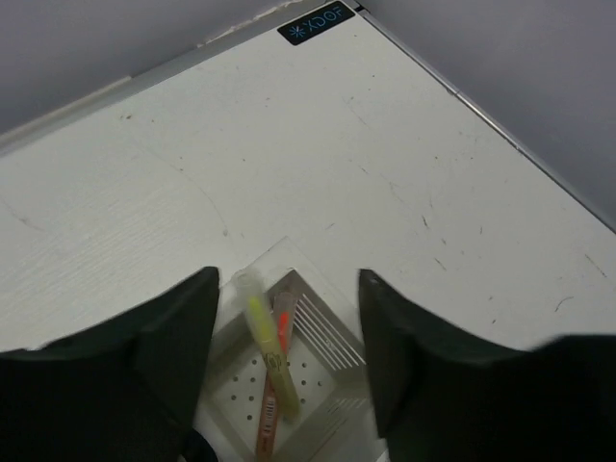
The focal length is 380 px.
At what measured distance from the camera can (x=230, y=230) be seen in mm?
339

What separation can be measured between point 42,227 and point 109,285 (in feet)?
0.255

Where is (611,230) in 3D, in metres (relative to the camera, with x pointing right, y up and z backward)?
(0.344, 0.005, -0.414)

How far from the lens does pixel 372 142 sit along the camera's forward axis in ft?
1.329

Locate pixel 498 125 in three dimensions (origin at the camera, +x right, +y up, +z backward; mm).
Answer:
(240, 133, -456)

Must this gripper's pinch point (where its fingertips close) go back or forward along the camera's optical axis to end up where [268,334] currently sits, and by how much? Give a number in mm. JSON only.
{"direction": "forward", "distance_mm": 34}

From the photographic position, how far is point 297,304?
21.1 cm

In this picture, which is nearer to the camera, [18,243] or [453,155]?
[18,243]

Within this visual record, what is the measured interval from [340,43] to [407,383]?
467 mm

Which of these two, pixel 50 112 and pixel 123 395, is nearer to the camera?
pixel 123 395

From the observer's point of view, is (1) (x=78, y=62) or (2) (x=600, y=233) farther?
(2) (x=600, y=233)

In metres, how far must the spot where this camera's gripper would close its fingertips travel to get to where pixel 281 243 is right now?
0.053

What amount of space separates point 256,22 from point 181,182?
249 millimetres

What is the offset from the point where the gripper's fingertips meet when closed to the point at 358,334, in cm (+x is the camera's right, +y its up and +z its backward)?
(3.4, -3.3, -3.9)

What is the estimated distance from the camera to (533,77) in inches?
17.02

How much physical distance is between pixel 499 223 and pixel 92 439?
406mm

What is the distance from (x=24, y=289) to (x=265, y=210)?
203 millimetres

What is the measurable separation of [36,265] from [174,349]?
27.2cm

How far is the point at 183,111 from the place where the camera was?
0.383 metres

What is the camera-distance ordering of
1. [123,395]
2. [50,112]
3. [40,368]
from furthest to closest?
[50,112] > [123,395] > [40,368]

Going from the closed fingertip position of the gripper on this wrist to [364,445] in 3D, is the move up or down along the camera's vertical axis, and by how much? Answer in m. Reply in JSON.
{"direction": "down", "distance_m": 0.083}

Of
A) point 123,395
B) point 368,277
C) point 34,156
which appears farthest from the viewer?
point 34,156

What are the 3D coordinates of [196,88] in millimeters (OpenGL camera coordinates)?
(-110, 155, -398)

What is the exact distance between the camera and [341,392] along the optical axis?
0.912 ft

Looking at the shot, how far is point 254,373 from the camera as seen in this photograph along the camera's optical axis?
0.276 metres

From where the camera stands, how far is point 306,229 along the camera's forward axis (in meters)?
0.351

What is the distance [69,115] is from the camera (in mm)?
365
